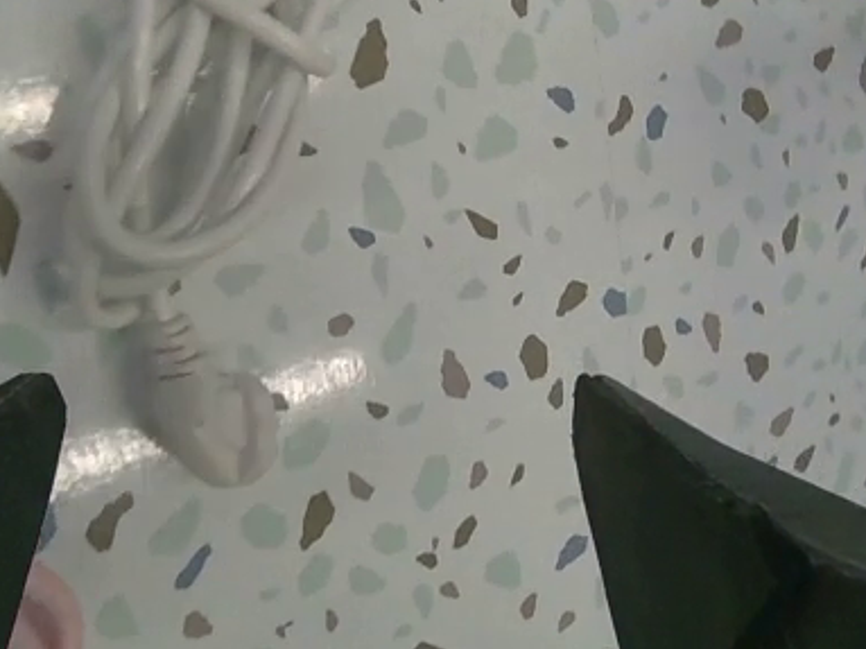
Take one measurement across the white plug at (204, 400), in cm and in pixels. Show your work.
Real size ≈ 3.4 cm
Endpoints: (152, 406), (268, 393)
Apparent size = sqrt((268 - 152)^2 + (406 - 393)^2) = 117 px
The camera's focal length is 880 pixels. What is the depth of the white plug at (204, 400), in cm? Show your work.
Distance from the camera = focal length * real size / apparent size = 880 * 3.4 / 117 = 25.6 cm
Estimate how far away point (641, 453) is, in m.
0.114
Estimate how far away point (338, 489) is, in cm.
31.3
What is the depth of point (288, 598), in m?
0.304
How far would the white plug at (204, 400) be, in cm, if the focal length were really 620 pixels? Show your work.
Distance from the camera = focal length * real size / apparent size = 620 * 3.4 / 117 = 18.0 cm
